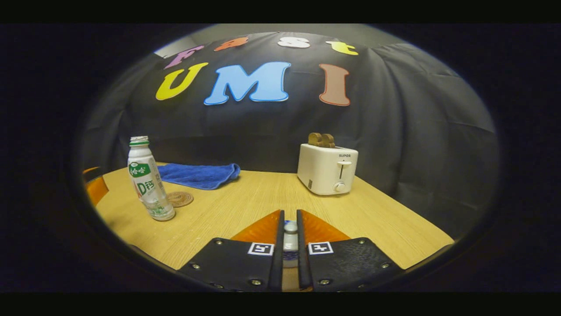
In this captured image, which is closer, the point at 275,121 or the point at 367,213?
the point at 367,213

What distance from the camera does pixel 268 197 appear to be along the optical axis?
0.327 m

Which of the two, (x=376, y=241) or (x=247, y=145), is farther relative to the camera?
(x=247, y=145)

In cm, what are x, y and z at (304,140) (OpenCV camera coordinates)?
(9.5, -12.8, 51.5)

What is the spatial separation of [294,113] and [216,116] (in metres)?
0.325

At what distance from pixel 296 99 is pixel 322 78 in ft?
0.615

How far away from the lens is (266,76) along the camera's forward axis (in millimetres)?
414

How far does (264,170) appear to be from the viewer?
1.800 ft

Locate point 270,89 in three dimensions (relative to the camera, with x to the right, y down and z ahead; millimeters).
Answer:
(-43, -358, 439)

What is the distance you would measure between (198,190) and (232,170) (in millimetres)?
146

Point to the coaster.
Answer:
(179, 199)

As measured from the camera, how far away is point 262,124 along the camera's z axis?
0.487 meters

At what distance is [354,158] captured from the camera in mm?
321

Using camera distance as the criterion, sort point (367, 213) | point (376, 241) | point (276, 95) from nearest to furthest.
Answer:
point (376, 241) → point (367, 213) → point (276, 95)

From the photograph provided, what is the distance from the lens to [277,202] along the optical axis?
30.8 cm

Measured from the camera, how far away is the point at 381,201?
0.298 meters

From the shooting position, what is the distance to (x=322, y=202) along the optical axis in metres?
0.315

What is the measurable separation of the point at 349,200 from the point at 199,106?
702 mm
